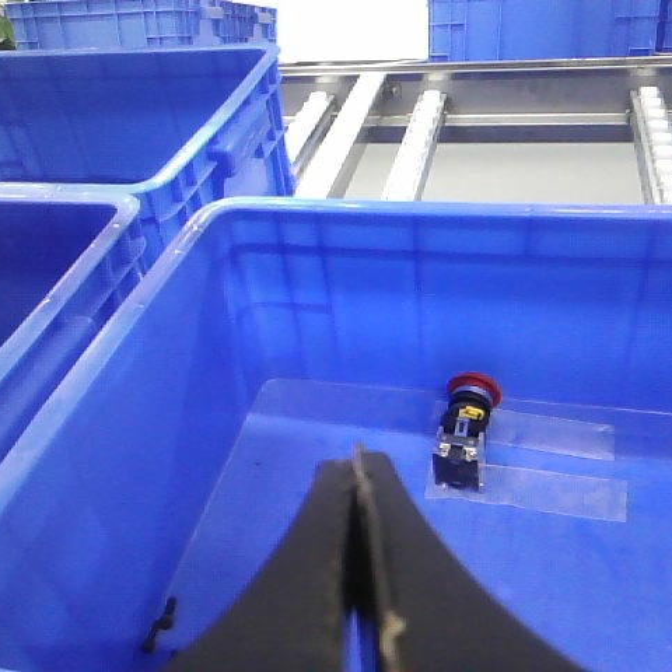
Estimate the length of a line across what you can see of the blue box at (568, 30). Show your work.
Actual span ≈ 41.4 cm
Edges: (430, 30), (655, 30)
Span in the image = 655 - 430 = 225 px
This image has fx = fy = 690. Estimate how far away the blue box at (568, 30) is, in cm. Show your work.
Distance = focal length · actual span / span in the image = 690 · 41.4 / 225 = 127.0 cm
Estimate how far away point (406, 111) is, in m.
1.079
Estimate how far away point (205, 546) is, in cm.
44.2
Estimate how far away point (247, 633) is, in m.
0.068
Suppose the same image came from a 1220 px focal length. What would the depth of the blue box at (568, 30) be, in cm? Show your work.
Distance = focal length · actual span / span in the image = 1220 · 41.4 / 225 = 224.5 cm
